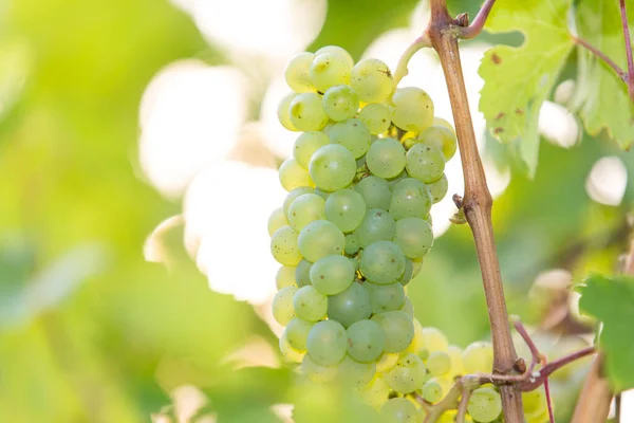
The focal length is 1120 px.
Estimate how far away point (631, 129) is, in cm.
44.2
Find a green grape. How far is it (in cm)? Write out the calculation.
Location: (332, 167)
Opposite edges: (316, 184), (349, 150)
Apparent span = sqrt((349 - 316)^2 + (184 - 150)^2) = 47 px
True span: about 1.5 cm
Depth = focal length * true span / apparent span = 1120 * 1.5 / 47 = 35.7 cm
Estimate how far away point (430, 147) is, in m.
0.356
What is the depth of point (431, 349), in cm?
39.8
